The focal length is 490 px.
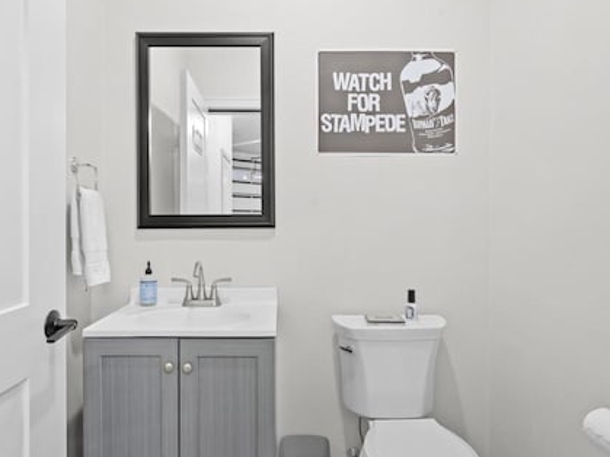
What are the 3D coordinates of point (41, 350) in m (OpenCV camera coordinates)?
(-0.50, 0.23, 0.90)

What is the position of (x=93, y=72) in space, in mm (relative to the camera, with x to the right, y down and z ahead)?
(-846, -624, 1938)

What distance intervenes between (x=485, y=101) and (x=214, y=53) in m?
1.17

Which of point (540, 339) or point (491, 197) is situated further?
point (491, 197)

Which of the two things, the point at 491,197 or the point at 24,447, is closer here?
the point at 24,447

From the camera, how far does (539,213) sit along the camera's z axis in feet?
5.66

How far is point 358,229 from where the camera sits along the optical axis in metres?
2.10

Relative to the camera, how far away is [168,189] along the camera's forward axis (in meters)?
2.07

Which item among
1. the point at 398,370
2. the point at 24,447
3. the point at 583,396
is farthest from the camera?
the point at 398,370

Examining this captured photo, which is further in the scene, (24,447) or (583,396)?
(583,396)

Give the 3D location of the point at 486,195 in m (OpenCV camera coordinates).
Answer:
(0.78, -0.14, 2.14)

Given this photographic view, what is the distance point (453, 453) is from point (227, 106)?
1557mm

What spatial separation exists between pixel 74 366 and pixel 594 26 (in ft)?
6.67

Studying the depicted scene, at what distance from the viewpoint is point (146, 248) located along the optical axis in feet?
6.74

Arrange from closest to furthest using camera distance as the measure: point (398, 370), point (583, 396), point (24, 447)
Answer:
point (24, 447) → point (583, 396) → point (398, 370)

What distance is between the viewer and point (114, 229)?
204 centimetres

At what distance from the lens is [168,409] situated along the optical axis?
155 cm

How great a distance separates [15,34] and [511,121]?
5.59 ft

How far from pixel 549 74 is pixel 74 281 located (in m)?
1.81

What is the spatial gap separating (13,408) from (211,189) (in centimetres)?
136

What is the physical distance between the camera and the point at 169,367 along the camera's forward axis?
1.54 metres

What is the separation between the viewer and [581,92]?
4.93 feet

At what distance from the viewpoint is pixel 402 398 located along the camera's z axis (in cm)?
183
